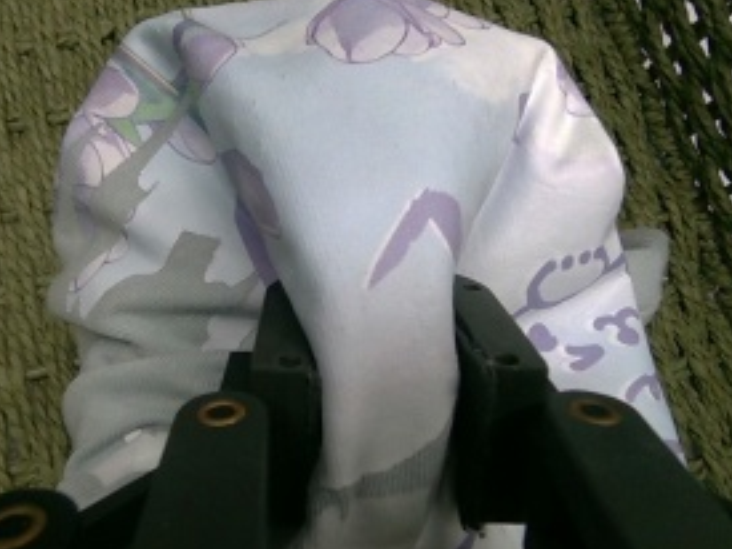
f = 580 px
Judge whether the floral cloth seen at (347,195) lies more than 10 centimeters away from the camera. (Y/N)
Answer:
N.
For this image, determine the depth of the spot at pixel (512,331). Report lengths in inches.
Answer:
3.3
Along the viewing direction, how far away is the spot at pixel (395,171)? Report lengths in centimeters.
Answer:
8.9
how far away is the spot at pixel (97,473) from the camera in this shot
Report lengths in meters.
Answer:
0.090
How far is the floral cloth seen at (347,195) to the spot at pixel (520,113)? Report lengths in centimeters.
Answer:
4.6
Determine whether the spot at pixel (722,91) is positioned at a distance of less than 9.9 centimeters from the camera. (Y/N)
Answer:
N.
